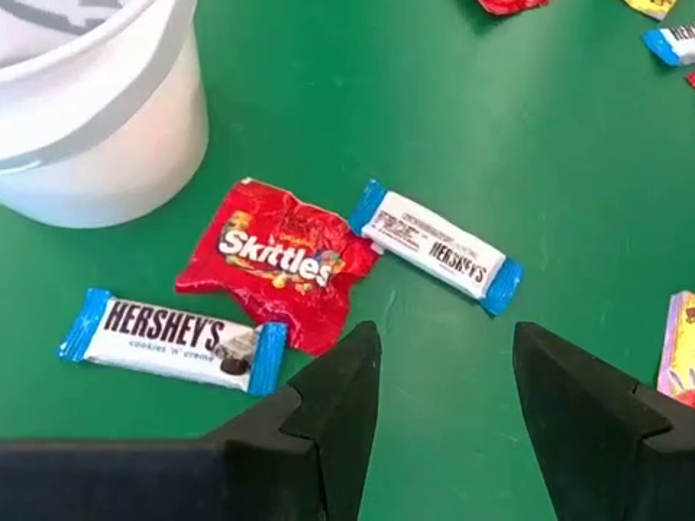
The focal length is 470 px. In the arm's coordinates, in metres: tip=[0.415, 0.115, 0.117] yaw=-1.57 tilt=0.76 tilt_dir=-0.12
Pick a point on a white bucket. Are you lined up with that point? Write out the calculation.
White bucket: pixel (76, 107)
Where the gripper would land if lowered straight down: (404, 406)
Offset right in the image ≈ -0.114 m
Offset up in the image ≈ 0.078 m
Image right, in the arm's axes = (cos(yaw), sin(yaw)) = (cos(-1.57), sin(-1.57)) = (0.001, -1.000)
Image up, in the arm's axes = (-sin(yaw), cos(yaw)) = (1.000, 0.001)
Move = offset right × image right + offset up × image up = -0.114 × (0.001, -1.000) + 0.078 × (1.000, 0.001) = (0.078, 0.114) m
Goal = tip + move = (0.415, 0.115) + (0.078, 0.114) = (0.493, 0.229) m
Length of the move = √(0.078² + 0.114²) = 0.138 m
Lined up (within 0.02 m)? 0.138 ≥ 0.02, so no
